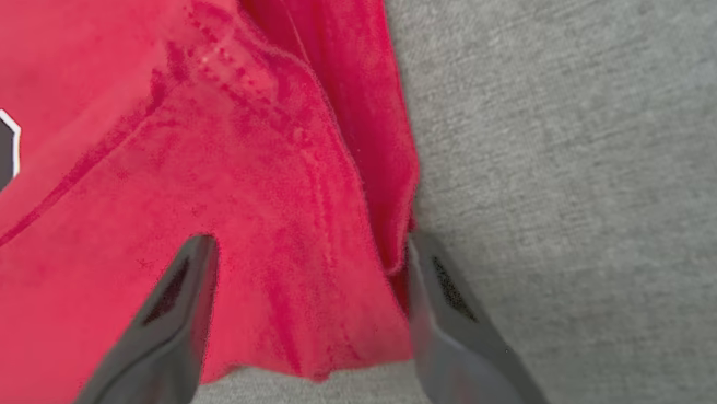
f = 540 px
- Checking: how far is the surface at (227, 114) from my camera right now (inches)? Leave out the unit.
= 4.6
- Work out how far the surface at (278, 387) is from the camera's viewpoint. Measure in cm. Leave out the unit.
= 12.6
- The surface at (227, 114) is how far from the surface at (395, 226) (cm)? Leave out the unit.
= 4.4
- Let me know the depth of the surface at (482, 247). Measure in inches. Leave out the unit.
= 4.0
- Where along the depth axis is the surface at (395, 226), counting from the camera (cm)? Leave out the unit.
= 10.9
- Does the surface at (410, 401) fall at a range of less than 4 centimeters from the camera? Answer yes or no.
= no
